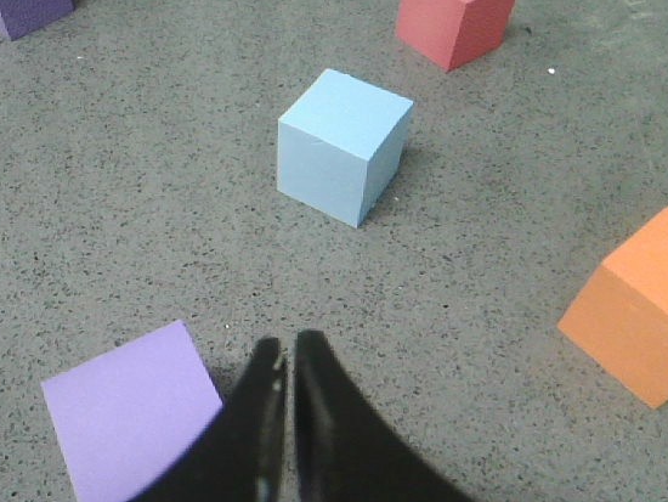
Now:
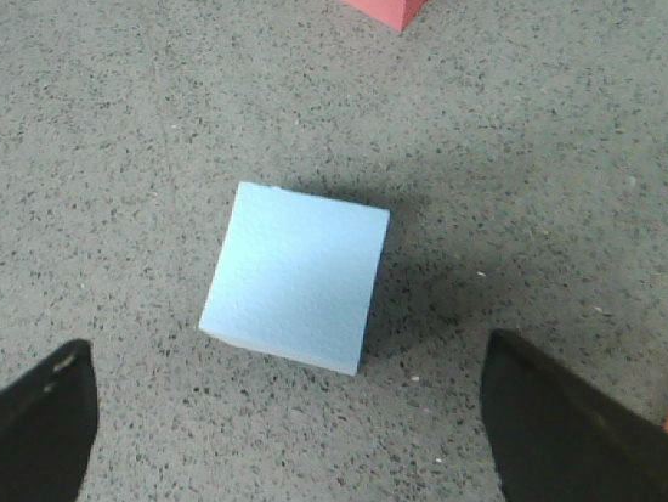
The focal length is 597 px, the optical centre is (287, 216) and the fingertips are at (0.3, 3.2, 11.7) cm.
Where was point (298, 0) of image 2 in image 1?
[385, 41]
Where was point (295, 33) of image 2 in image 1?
[378, 55]
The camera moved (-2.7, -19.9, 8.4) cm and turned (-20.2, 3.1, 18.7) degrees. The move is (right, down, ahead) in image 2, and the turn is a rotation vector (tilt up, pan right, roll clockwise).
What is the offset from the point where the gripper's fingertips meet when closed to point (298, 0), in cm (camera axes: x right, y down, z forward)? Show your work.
Match in image 1: (385, 41)
Lens distortion: small
Without the rotation = (385, 41) rotated by (20.2, -3.1, -18.7) degrees = (257, -244)
Parallax in y = -244 − 0 = -244 px
Pixels from centre = -244 − 216 = -460 px
Depth = (focal length × move down − pixels from centre × move ahead) ÷ parallax = (597 × (-19.9) − (-460) × 8.4) ÷ (-244) = (-11880.3 − (-3864)) ÷ (-244) = -8016.3 ÷ (-244) = 32.9 cm
Right of the camera = (x − centre x) × depth ÷ focal length = (298 − 287) × 32.9 ÷ 597 = 0.6 cm
Down from the camera = (y − centre y) × depth ÷ focal length = (0 − 216) × 32.9 ÷ 597 = -11.9 cm
From the fingertips = (right, down, depth) − fingertips = (0.6, -11.9, 32.9) − (0.3, 3.2, 11.7) = (0.3, -15.1, 21.2) cm
Between the fingers? no
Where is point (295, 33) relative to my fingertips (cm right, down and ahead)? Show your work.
Match in image 1: (378, 55)
Lens distortion: small
Without the rotation = (378, 55) rotated by (20.2, -3.1, -18.7) degrees = (254, -222)
Parallax in y = -222 − 33 = -255 px
Pixels from centre = -222 − 216 = -438 px
Depth = (focal length × move down − pixels from centre × move ahead) ÷ parallax = (597 × (-19.9) − (-438) × 8.4) ÷ (-255) = (-11880.3 − (-3679.2)) ÷ (-255) = -8201.1 ÷ (-255) = 32.2 cm
Right of the camera = (x − centre x) × depth ÷ focal length = (295 − 287) × 32.2 ÷ 597 = 0.4 cm
Down from the camera = (y − centre y) × depth ÷ focal length = (33 − 216) × 32.2 ÷ 597 = -9.9 cm
From the fingertips = (right, down, depth) − fingertips = (0.4, -9.9, 32.2) − (0.3, 3.2, 11.7) = (0.1, -13.1, 20.5) cm
Between the fingers? no
